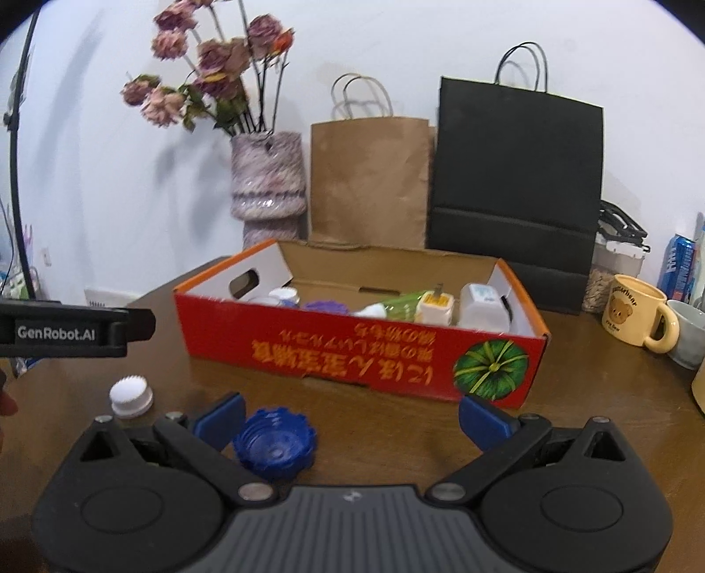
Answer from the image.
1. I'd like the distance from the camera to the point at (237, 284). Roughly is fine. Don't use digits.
three hundred seventy millimetres
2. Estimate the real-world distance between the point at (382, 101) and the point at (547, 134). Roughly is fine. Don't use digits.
two hundred eighty-two millimetres
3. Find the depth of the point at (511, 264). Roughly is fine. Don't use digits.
four hundred twenty-six millimetres
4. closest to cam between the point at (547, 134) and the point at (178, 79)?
the point at (547, 134)
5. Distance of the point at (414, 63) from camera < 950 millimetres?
yep
